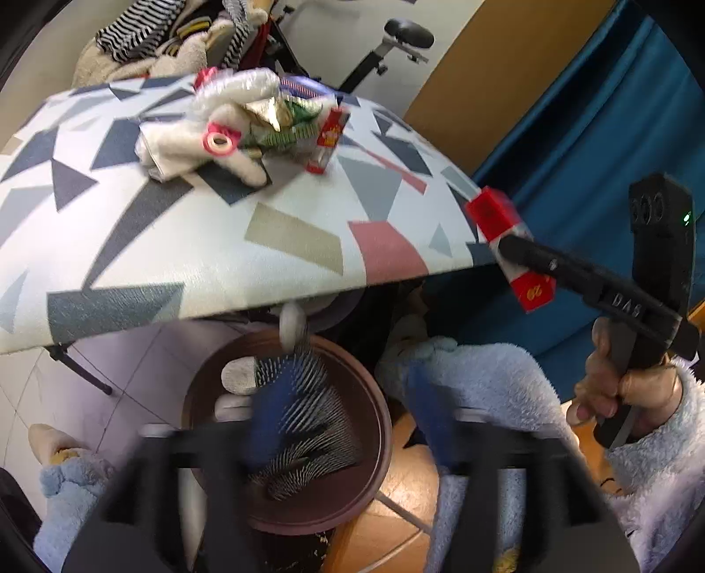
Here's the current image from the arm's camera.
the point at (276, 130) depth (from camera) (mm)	194
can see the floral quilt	NO
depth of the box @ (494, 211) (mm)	155
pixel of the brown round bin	(379, 423)
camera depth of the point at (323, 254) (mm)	227
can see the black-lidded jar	NO
